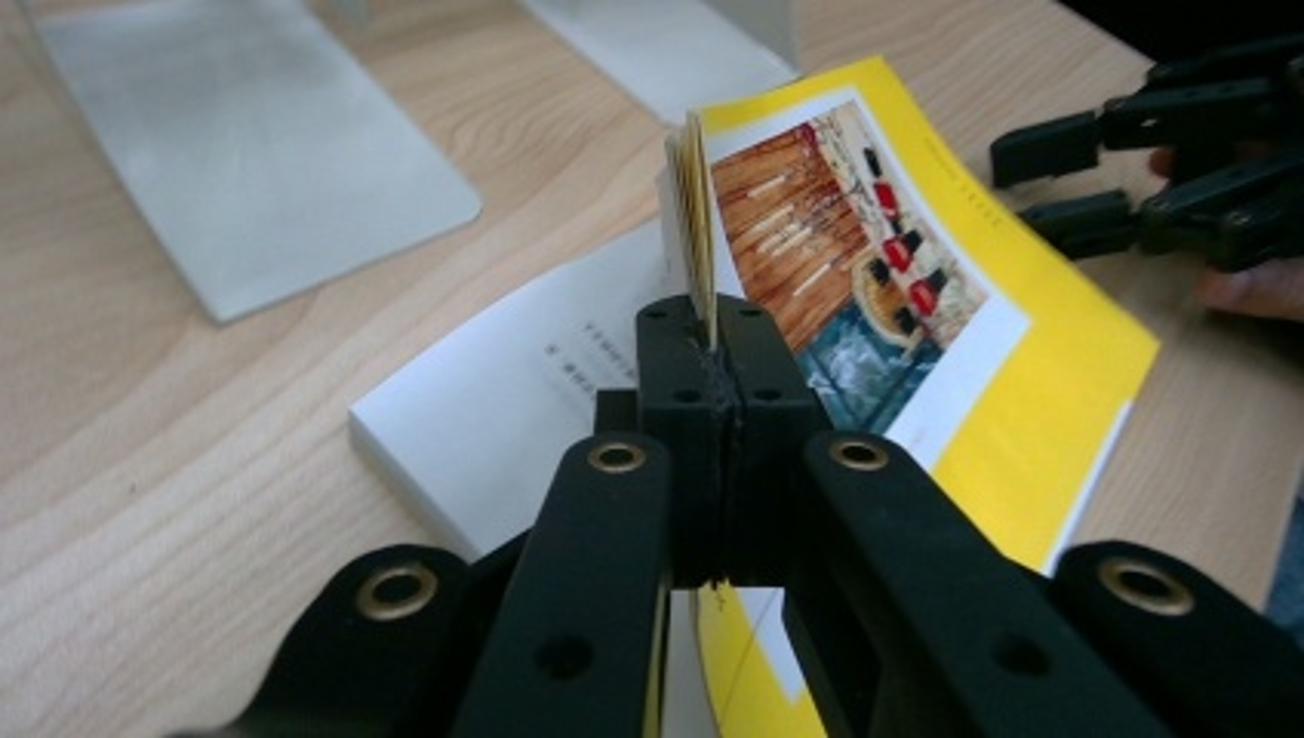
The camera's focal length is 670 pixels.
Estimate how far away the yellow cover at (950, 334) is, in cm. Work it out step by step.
Physical span ≈ 16.1 cm
Edges: (727, 106), (1093, 480)
Span in the image = √((1093 - 727)² + (480 - 106)²) = 523 px
Depth = focal length · physical span / span in the image = 670 · 16.1 / 523 = 20.6 cm
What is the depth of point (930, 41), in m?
0.36
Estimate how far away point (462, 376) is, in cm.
17.8
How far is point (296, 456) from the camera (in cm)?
15.6
